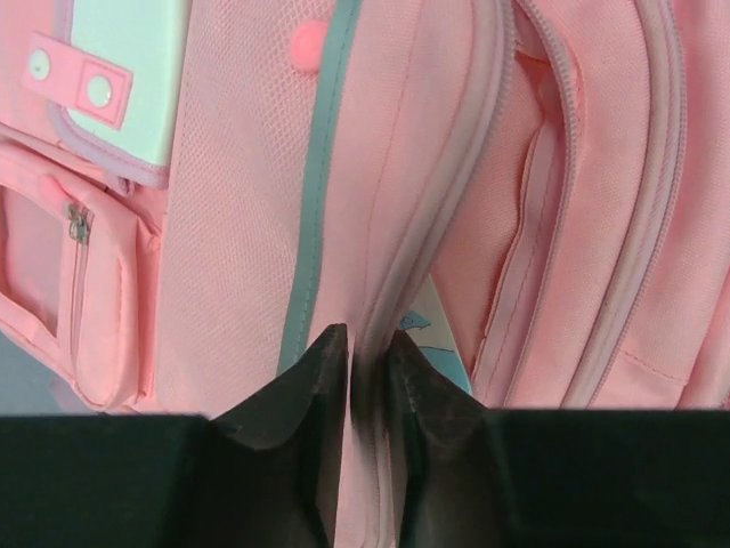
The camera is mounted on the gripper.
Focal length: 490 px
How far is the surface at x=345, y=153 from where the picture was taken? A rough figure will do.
Approximately 137mm.
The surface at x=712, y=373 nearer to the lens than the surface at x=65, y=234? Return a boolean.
True
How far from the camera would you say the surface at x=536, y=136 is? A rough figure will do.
Approximately 148mm.
